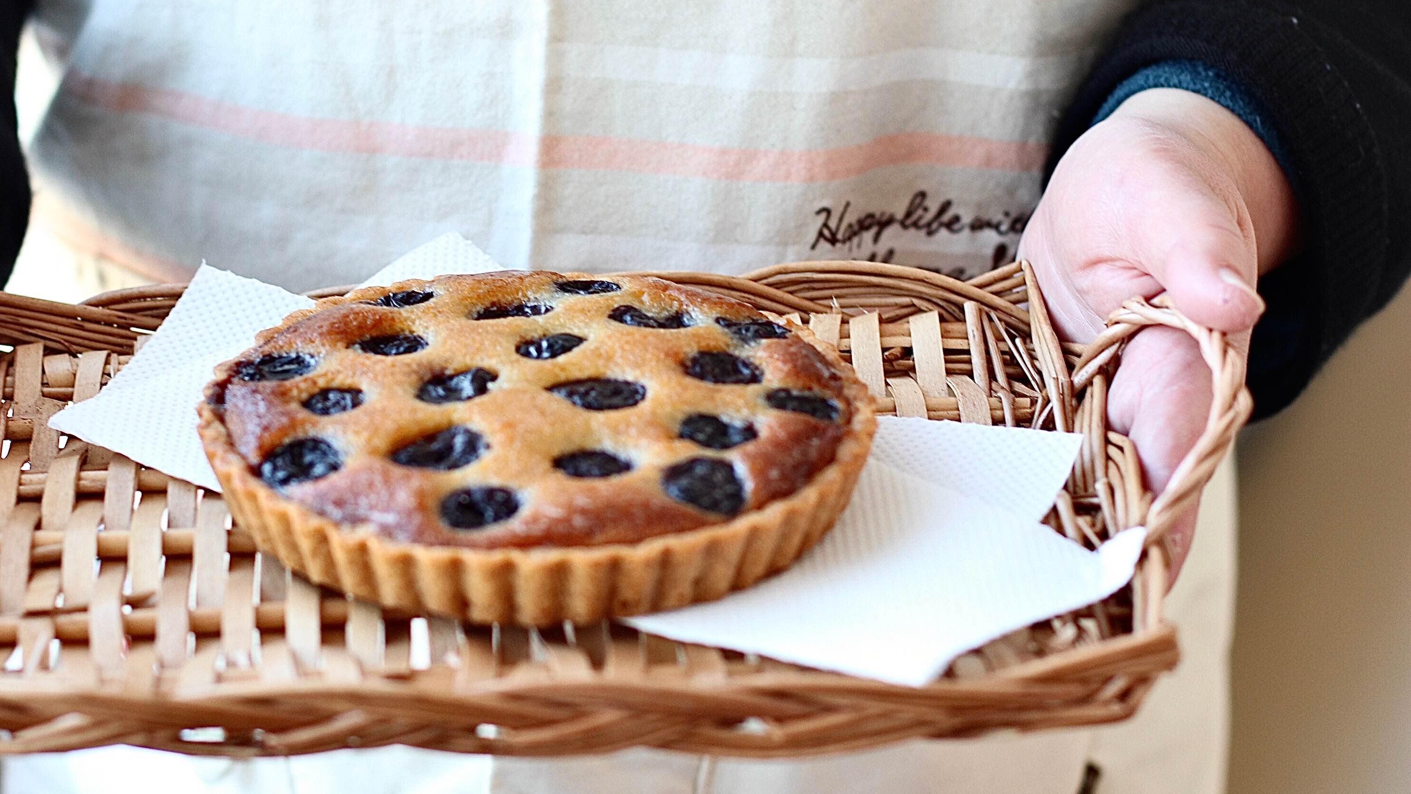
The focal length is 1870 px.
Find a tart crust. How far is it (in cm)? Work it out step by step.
Pixel: (536, 544)
Endpoints: (204, 445), (862, 455)
Size in pixels = √((862 - 204)² + (455 - 445)²) = 658 px
Actual size ≈ 19.1 cm
Distance from the camera = focal length · actual size / size in pixels = 1870 · 19.1 / 658 = 54.3 cm
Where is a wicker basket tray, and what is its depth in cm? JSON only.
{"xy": [308, 668], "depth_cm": 50.6}
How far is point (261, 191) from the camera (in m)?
0.74
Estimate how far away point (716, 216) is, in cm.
73.4
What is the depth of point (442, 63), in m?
0.72
